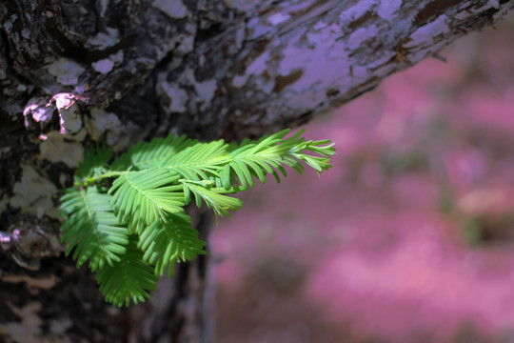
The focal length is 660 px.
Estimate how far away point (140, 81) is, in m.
0.275
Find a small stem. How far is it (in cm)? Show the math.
Position in the image: (100, 177)
Opposite edges: (78, 184), (125, 171)
Span in the image = √((125 - 78)² + (184 - 171)²) = 49 px
Physical span ≈ 1.9 cm
Depth = focal length × physical span / span in the image = 660 × 1.9 / 49 = 25.6 cm
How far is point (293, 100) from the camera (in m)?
0.283
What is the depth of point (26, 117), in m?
0.258
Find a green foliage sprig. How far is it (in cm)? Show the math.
Position in the image: (158, 196)
Opposite edges: (67, 250), (329, 141)
Span in the image = √((329 - 67)² + (250 - 141)²) = 284 px
Physical span ≈ 10.1 cm
Depth = focal length × physical span / span in the image = 660 × 10.1 / 284 = 23.5 cm
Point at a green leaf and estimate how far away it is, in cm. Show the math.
Position in the image: (91, 228)
Opposite edges: (73, 188), (108, 264)
Span in the image = √((108 - 73)² + (264 - 188)²) = 84 px
Physical span ≈ 3.1 cm
Depth = focal length × physical span / span in the image = 660 × 3.1 / 84 = 24.4 cm
